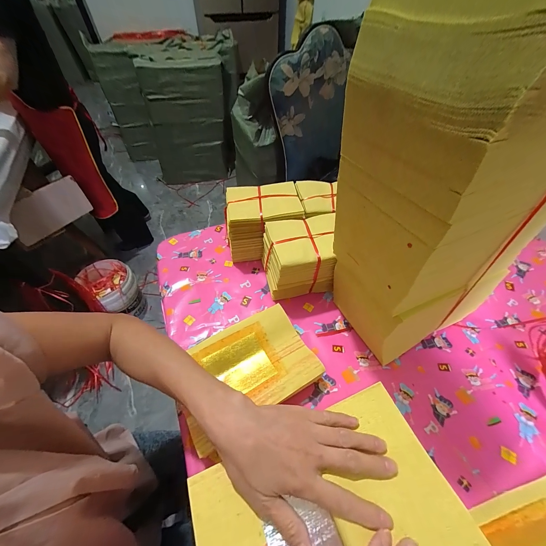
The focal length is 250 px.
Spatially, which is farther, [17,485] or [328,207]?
[328,207]

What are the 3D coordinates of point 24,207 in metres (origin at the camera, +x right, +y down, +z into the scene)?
(-0.922, -0.245, 0.920)

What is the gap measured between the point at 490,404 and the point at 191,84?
207.6 centimetres

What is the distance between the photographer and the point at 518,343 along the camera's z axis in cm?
50.3

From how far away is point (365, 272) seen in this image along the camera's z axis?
1.247 ft

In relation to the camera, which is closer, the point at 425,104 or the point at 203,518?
the point at 425,104

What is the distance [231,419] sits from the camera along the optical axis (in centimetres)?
23.9

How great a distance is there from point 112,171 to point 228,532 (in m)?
2.578

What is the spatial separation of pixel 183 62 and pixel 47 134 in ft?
2.970

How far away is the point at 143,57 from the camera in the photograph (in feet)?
5.161

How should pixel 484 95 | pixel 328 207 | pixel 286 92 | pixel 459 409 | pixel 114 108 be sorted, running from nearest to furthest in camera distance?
pixel 484 95, pixel 459 409, pixel 328 207, pixel 286 92, pixel 114 108

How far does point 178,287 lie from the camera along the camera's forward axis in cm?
57.6

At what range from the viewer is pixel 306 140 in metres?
1.167

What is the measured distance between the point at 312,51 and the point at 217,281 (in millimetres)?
897

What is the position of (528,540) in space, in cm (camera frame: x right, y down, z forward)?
(34.3, 35.8, 33.2)

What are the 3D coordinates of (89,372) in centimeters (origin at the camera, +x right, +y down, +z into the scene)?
(-84.5, 45.9, 114.3)

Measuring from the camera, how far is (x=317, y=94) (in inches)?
40.33

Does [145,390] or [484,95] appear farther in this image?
[145,390]

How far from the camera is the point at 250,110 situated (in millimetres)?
1299

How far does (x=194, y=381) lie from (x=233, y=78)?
2.215 m

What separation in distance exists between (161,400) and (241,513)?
3.400 ft

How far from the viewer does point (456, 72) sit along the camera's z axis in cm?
16.2

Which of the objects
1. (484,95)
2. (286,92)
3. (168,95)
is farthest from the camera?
(168,95)
